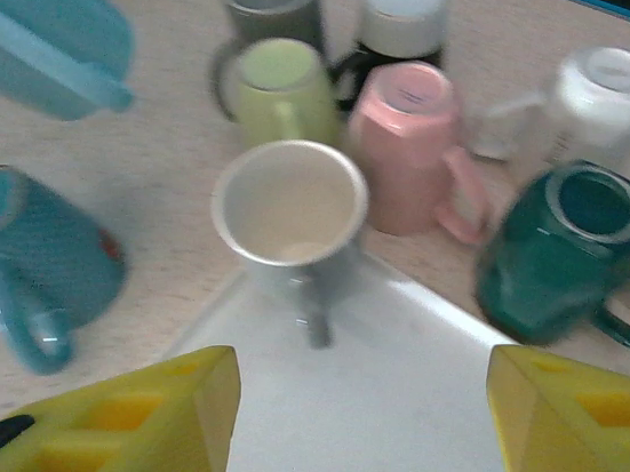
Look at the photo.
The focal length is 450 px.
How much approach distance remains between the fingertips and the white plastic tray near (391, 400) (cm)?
~12.7 cm
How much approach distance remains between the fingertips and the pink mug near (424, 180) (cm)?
~20.2 cm
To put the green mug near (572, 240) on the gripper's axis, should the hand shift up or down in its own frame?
down
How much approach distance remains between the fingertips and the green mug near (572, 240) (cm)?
~12.1 cm
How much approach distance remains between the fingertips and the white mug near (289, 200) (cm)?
~18.4 cm
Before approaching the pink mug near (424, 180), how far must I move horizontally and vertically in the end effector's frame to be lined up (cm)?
right: 4.3 cm / down: 4.5 cm
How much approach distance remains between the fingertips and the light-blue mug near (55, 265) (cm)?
~15.5 cm
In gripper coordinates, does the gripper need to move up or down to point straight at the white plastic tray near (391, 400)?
down
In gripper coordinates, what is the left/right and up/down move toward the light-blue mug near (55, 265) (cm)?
left: 18.5 cm / down: 8.1 cm
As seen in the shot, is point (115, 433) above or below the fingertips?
below
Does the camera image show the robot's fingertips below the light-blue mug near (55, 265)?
yes
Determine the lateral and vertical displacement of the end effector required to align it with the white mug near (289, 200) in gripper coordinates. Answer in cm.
left: 4.4 cm / down: 5.1 cm
